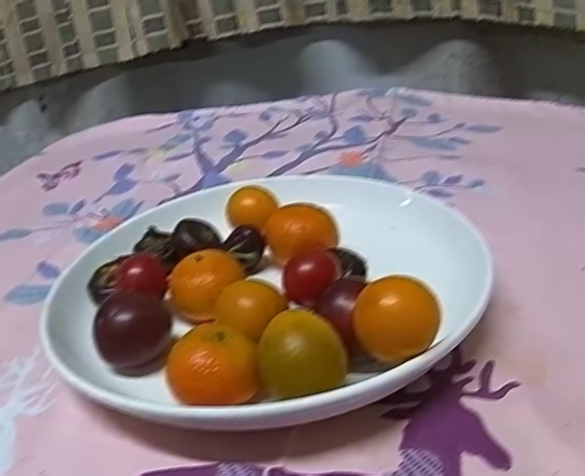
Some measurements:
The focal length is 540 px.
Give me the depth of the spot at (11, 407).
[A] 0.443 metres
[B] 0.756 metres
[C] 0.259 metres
[C] 0.259 metres

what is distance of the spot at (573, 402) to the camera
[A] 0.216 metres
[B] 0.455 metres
[A] 0.216 metres

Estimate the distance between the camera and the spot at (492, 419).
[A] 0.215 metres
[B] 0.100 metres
[A] 0.215 metres

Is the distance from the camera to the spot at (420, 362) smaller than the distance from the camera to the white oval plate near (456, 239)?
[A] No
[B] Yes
[B] Yes

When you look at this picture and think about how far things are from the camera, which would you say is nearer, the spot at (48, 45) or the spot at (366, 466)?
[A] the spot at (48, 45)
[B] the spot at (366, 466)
[B] the spot at (366, 466)

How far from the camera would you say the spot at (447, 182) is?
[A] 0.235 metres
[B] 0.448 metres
[B] 0.448 metres

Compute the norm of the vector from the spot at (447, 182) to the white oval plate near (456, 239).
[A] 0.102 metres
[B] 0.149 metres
[B] 0.149 metres

